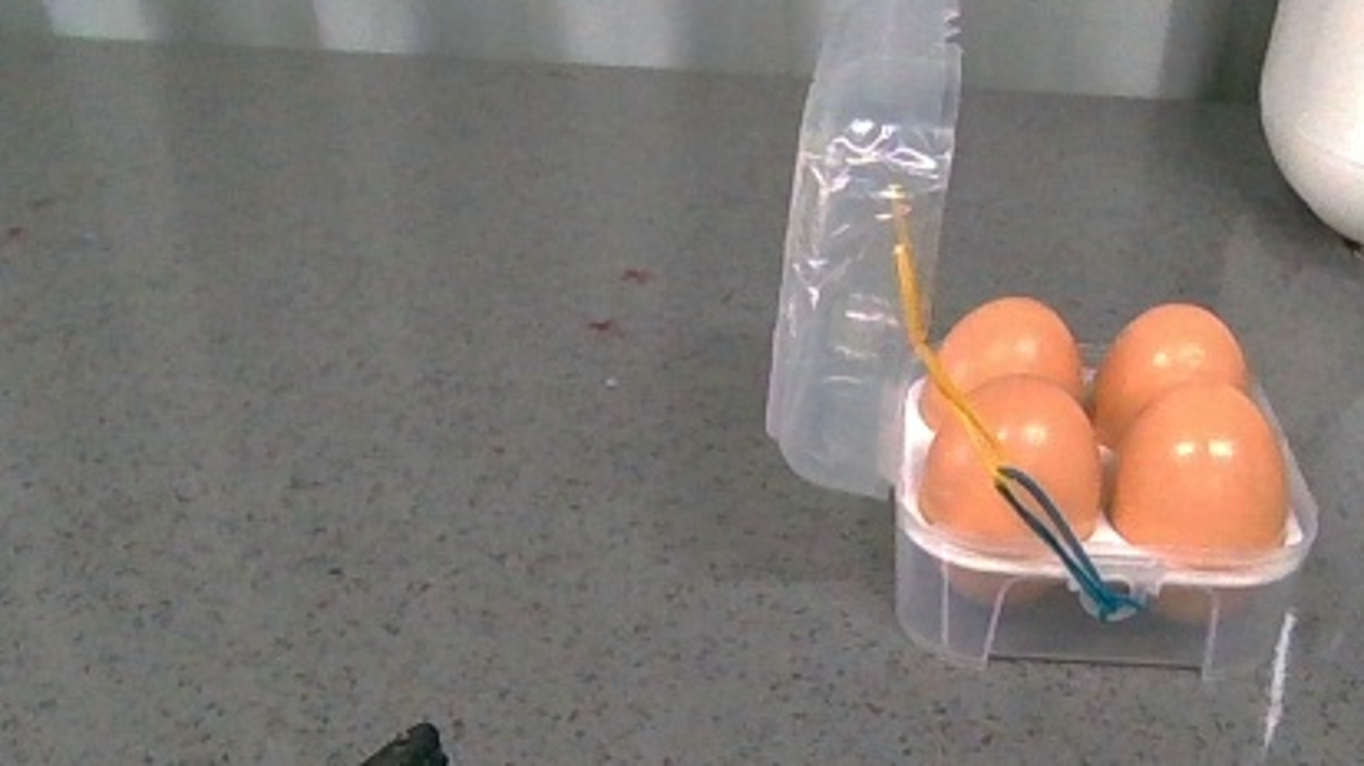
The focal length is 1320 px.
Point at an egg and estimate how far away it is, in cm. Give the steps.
Pixel: (1200, 463)
Endpoints: (1113, 483), (1283, 462)
Span in the image = √((1283 - 1113)² + (483 - 462)²) = 171 px
Physical span ≈ 4.0 cm
Distance from the camera = focal length × physical span / span in the image = 1320 × 4.0 / 171 = 30.9 cm
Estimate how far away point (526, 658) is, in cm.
31.2
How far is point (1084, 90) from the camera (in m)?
0.745
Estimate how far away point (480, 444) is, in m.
0.393
